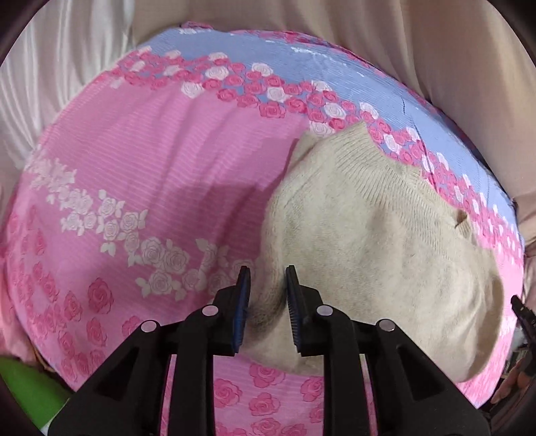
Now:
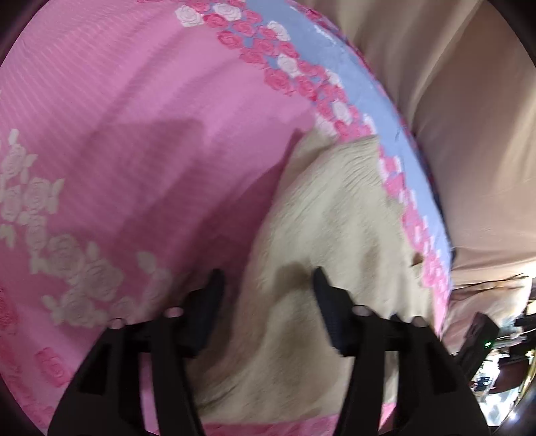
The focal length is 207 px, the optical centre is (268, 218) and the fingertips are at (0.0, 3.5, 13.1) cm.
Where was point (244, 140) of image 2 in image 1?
[254, 160]
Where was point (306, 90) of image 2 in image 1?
[296, 106]
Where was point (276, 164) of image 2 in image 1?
[283, 170]
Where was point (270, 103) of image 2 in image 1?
[268, 129]
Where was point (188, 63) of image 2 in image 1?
[204, 124]
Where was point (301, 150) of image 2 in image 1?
[298, 152]
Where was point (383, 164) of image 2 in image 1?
[392, 138]
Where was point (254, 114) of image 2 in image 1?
[258, 141]
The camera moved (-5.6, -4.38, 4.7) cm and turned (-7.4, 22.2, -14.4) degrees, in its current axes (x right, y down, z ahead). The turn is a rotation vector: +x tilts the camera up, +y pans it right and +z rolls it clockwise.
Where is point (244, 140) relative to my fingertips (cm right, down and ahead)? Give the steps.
In image 1: (254, 160)
Lens distortion: small
With the camera's turn undone = (254, 160) rotated by (7.4, -22.2, 14.4) degrees = (186, 110)
Parallax in x = 186 − 244 = -58 px
Pixels from centre = 186 − 268 = -82 px
Depth = (focal length × move right − pixels from centre × move ahead) ÷ parallax = (207 × (-5.6) − (-82) × 4.7) ÷ (-58) = (-1159.2 − (-385.4)) ÷ (-58) = -773.8 ÷ (-58) = 13.3 cm
Right of the camera ≈ -1.6 cm
Down from the camera ≈ -5.3 cm
Offset = (right, down, depth) − fingertips = (-1.6, -5.3, 13.3) − (0.0, 3.5, 13.1) = (-1.6, -8.8, 0.2) cm
Is that point where the fingertips would close? no
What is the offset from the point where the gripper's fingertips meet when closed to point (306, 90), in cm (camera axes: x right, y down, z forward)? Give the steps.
In image 1: (296, 106)
Lens distortion: large, but it has little effect on this depth
With the camera's turn undone = (296, 106) rotated by (7.4, -22.2, 14.4) degrees = (248, 70)
Parallax in x = 248 − 306 = -58 px
Pixels from centre = 248 − 268 = -20 px
Depth = (focal length × move right − pixels from centre × move ahead) ÷ parallax = (207 × (-5.6) − (-20) × 4.7) ÷ (-58) = (-1159.2 − (-94)) ÷ (-58) = -1065.2 ÷ (-58) = 18.4 cm
Right of the camera ≈ 4.1 cm
Down from the camera ≈ -13.4 cm
Offset = (right, down, depth) − fingertips = (4.1, -13.4, 18.4) − (0.0, 3.5, 13.1) = (4.1, -16.9, 5.3) cm
Is that point where the fingertips would close? no
